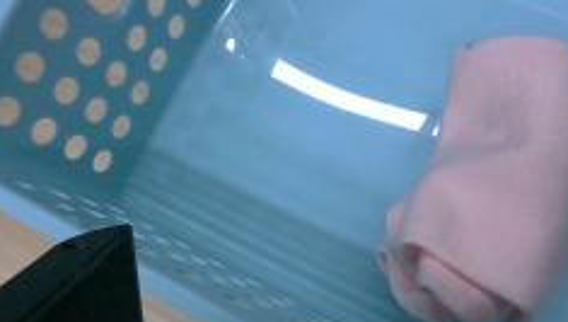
camera range to the light-blue perforated plastic basket at 54,78 - 18 centimeters.
which farther the surface at 175,90 vs the surface at 61,272 - The surface at 175,90.
farther from viewpoint the surface at 90,279 vs the surface at 361,294 - The surface at 361,294.
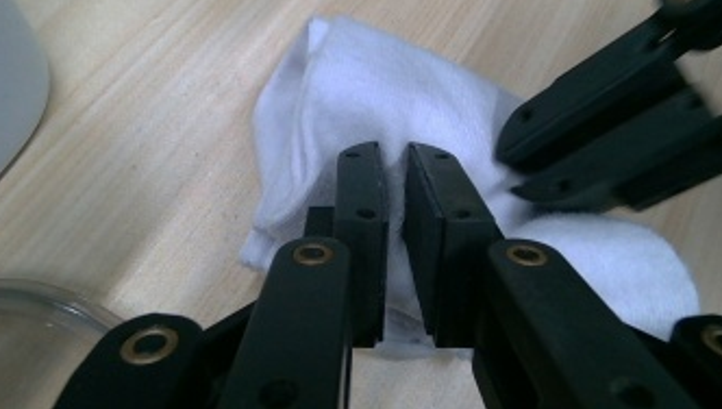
camera range to the wooden table at 172,11 - 15 centimeters.
which farther the white cloth at 390,88 vs the surface at 233,129 - The surface at 233,129.
farther from viewpoint the surface at 525,77 vs the surface at 459,249 - The surface at 525,77.
